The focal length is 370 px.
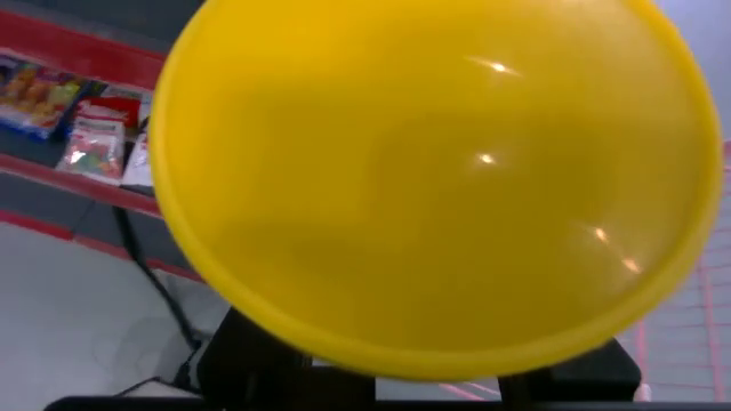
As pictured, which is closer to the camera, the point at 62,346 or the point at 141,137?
the point at 141,137

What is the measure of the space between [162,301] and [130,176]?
20.34 inches

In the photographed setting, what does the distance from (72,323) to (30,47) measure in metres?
0.978

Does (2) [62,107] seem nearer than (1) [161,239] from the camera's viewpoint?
Yes

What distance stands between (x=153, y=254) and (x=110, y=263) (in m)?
0.157

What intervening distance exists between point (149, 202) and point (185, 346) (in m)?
0.525

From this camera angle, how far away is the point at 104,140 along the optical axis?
2.328 ft

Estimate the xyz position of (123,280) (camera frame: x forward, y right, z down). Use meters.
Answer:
(1.090, -0.697, 0.216)

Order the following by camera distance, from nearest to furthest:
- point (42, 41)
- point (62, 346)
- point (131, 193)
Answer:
point (42, 41) < point (131, 193) < point (62, 346)

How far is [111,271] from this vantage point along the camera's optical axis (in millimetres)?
1096

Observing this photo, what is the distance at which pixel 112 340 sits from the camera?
1.033 metres

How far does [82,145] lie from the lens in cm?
71.3

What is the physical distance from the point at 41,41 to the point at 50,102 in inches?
21.04

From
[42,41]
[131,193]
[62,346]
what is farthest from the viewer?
[62,346]

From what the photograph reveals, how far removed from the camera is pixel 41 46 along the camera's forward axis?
33.3 cm

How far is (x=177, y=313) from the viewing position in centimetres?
106.8

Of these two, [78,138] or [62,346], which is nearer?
[78,138]

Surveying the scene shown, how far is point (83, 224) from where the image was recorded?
3.555ft

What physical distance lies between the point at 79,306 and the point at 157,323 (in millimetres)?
220

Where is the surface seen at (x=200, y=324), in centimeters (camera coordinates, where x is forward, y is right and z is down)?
(106.8, -46.3, 33.8)

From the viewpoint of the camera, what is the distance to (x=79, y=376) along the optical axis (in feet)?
3.238

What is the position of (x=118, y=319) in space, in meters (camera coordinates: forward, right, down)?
(1.056, -0.692, 0.319)

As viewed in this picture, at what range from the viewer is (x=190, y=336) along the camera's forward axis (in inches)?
41.45
